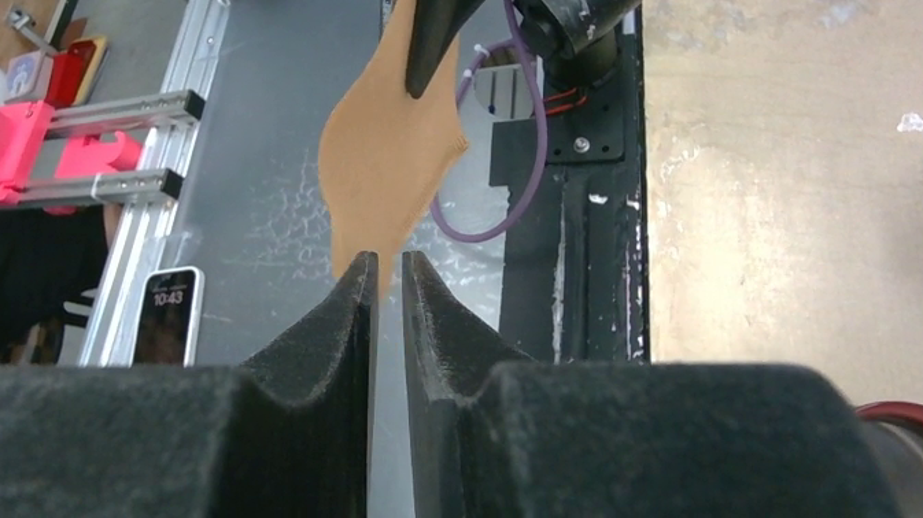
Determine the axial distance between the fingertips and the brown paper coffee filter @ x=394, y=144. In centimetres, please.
About 4.8 centimetres
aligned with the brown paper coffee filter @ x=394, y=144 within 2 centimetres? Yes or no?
Yes
